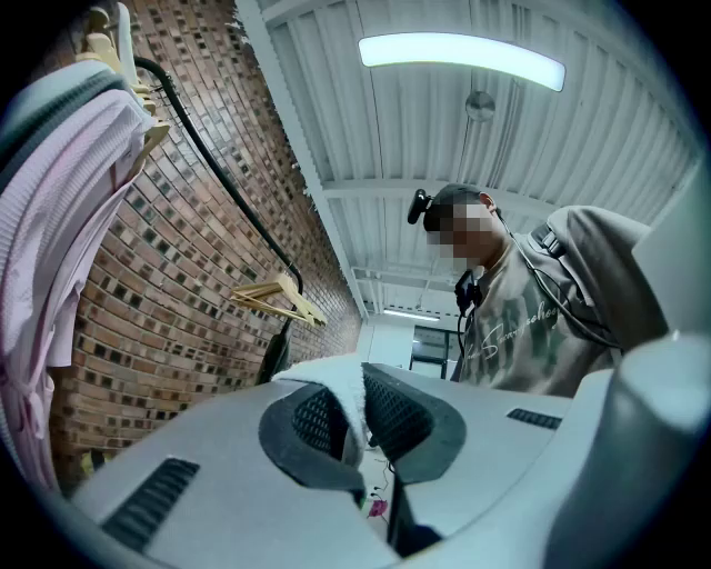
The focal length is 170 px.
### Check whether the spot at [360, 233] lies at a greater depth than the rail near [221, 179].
Yep.

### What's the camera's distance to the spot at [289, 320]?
Approx. 0.77 metres.

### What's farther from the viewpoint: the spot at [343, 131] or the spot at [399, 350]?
The spot at [399, 350].

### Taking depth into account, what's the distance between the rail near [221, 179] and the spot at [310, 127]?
Approx. 1.49 metres.

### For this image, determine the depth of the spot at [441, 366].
Approx. 3.69 metres.

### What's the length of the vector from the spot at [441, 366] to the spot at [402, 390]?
Approx. 4.73 metres.

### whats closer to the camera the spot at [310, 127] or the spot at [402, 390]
The spot at [402, 390].

